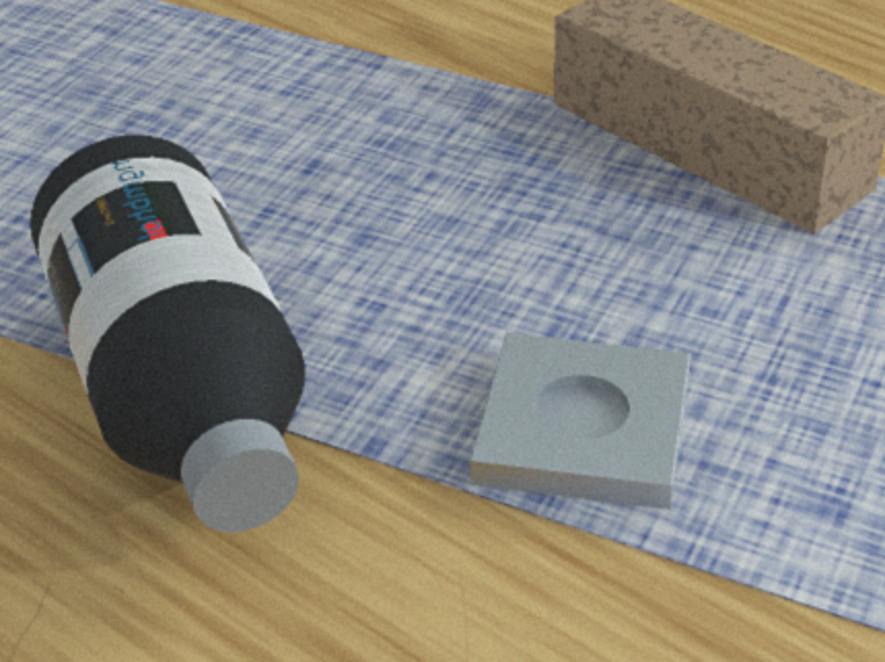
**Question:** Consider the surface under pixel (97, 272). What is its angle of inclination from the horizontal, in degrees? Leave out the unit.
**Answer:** 38

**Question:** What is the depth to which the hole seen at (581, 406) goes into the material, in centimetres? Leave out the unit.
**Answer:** 0.4

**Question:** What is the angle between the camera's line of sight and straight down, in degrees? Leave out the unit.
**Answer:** 50

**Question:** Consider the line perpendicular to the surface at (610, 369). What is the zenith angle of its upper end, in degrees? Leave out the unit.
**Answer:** 2

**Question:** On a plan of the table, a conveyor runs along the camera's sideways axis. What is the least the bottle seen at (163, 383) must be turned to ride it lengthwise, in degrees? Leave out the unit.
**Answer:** 68

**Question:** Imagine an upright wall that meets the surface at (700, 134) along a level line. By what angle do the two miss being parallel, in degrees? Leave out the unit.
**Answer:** 0

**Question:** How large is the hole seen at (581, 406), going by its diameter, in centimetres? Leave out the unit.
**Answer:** 3.0

